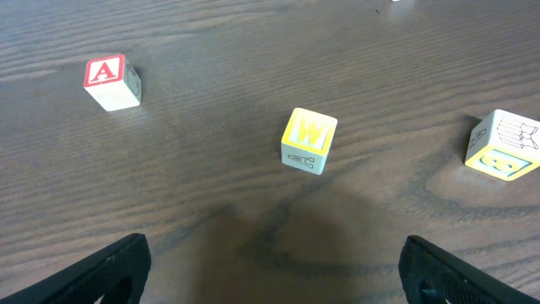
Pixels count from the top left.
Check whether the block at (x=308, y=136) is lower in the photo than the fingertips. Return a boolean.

False

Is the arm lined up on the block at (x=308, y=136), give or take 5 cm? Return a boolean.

True

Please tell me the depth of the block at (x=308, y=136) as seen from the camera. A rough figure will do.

About 17 cm

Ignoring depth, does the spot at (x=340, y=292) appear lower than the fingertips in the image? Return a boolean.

True

